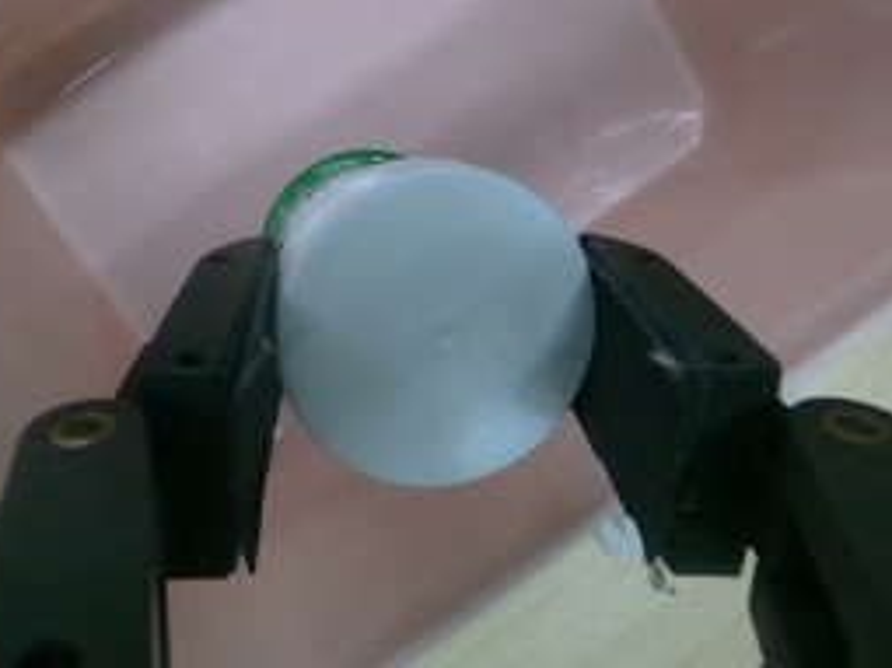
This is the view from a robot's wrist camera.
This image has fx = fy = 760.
1. How far is the small round container from where the picture was taken?
Measured from the camera, the small round container is 93 millimeters away.
2. Does the small round container measure wider than 20 millimeters across?
Yes
